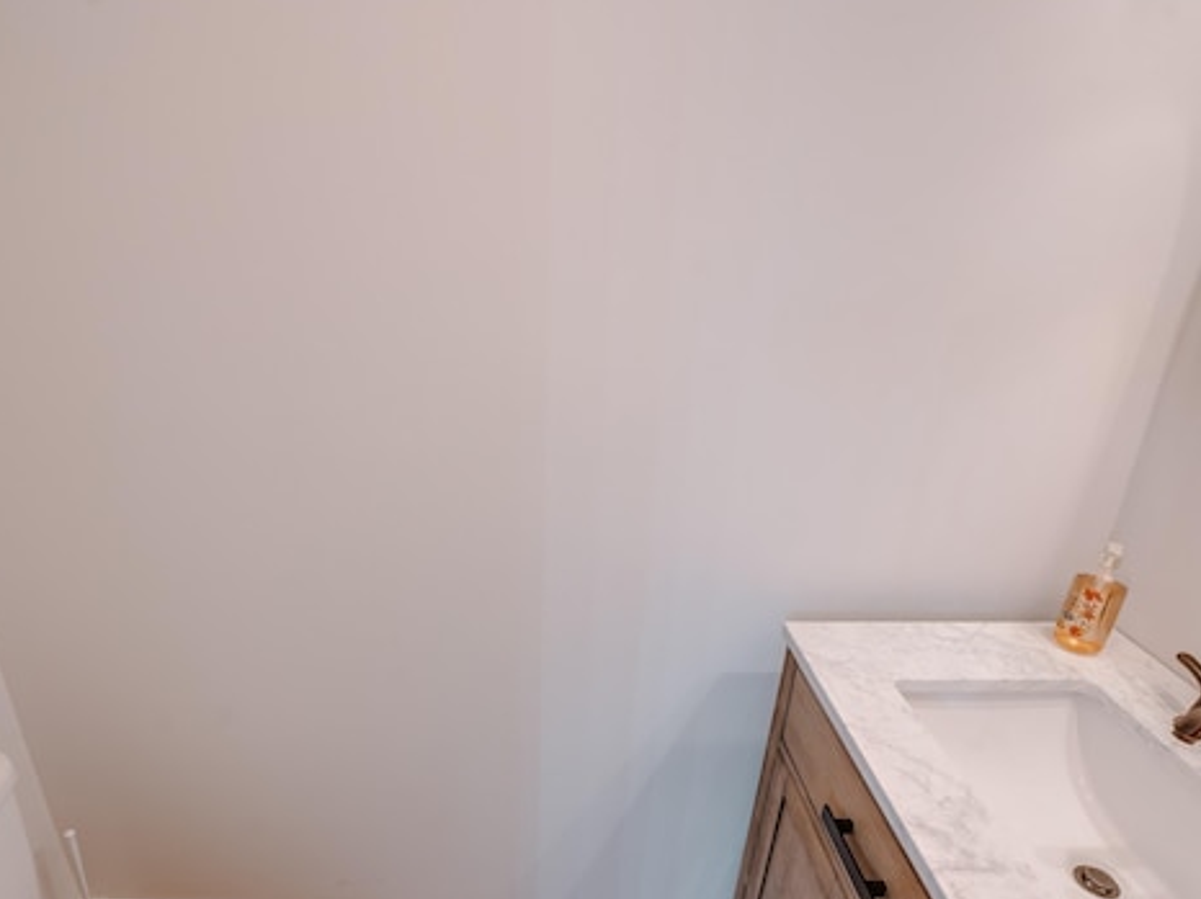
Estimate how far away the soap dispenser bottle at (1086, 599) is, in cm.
121.9
